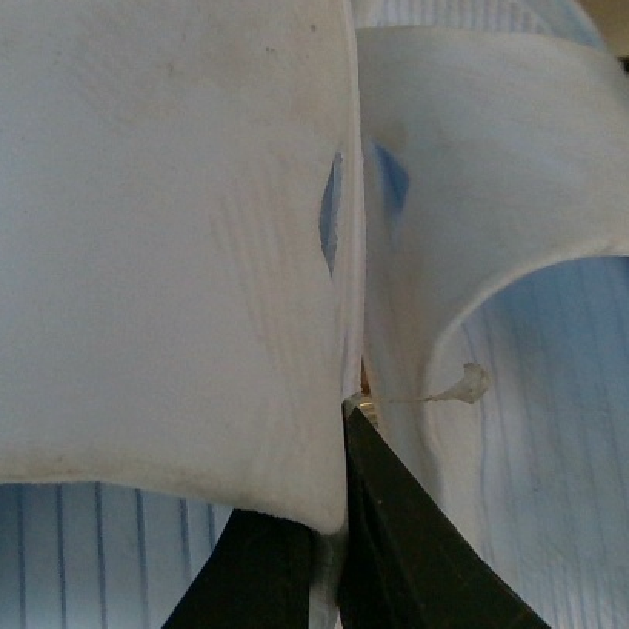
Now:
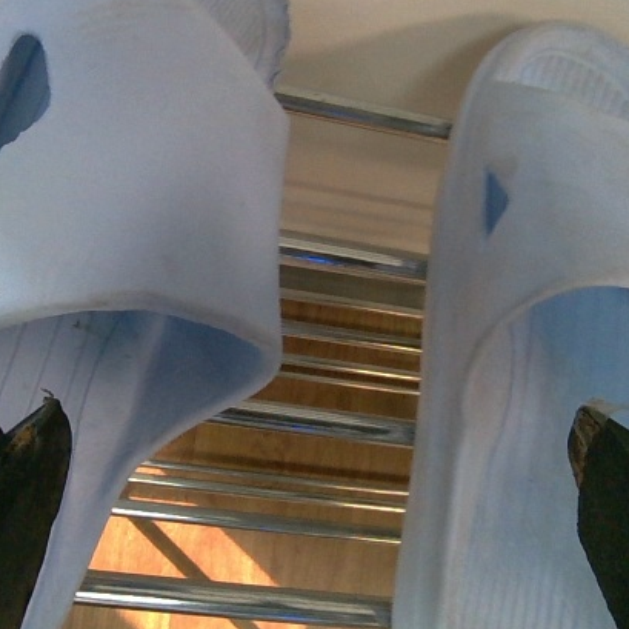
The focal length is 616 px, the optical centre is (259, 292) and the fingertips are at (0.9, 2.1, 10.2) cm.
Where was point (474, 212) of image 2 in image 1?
[376, 206]
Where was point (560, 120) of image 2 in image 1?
[441, 58]
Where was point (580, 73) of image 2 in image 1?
out of view
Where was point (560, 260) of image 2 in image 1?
[488, 245]
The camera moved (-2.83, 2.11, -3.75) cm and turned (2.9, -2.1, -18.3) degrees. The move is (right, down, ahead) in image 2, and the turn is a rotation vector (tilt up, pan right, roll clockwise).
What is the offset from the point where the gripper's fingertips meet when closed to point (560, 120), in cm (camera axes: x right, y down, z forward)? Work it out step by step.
Same point in image 1: (441, 58)
Lens distortion: small
With the camera's turn undone = (441, 58) rotated by (-2.9, 2.1, 18.3) degrees = (522, 162)
Shift in y = 162 - 120 = 42 px
Pixels from centre = 162 - 292 = -130 px
Depth = (focal length * move down - pixels from centre * move ahead) / shift = (616 * 2.11 - (-130) * (-3.75)) / 42 = (1299.76 - 487.5) / 42 = 812.26 / 42 = 19.3 cm
Right of the camera = (x - centre x) * depth / focal length = (560 - 259) * 19.3 / 616 = 9.4 cm
Down from the camera = (y - centre y) * depth / focal length = (120 - 292) * 19.3 / 616 = -5.4 cm
From the fingertips = (right, down, depth) - fingertips = (9.4, -5.4, 19.3) - (0.9, 2.1, 10.2) = (8.5, -7.5, 9.1) cm
Between the fingers? no
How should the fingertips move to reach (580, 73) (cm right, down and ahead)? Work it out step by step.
Same point in image 1: out of view, so can't triangulate
Depth ≈ 22.0 cm
Right of the camera ≈ 11.6 cm
Down from the camera ≈ -8.0 cm
From the fingertips = (right, down, depth) - fingertips = (11.6, -8.0, 22.0) - (0.9, 2.1, 10.2) = (10.7, -10.1, 11.8) cm
Between the fingers? no
